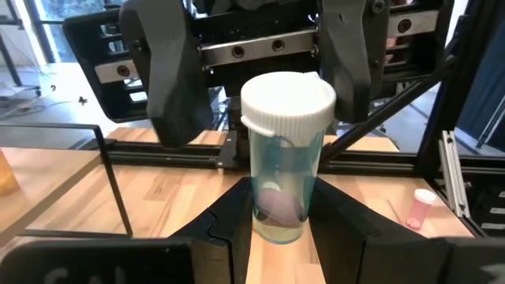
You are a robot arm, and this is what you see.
To drag a cursor across this photo from the pink bottle seen at [424, 197] to the white cap seen at [288, 98], which way would you move the mouse, right or left?
Left.
When swapping the white cap seen at [288, 98] and the pink bottle seen at [424, 197], which object travels toward the right of the frame: the white cap seen at [288, 98] or the pink bottle seen at [424, 197]?
The white cap.
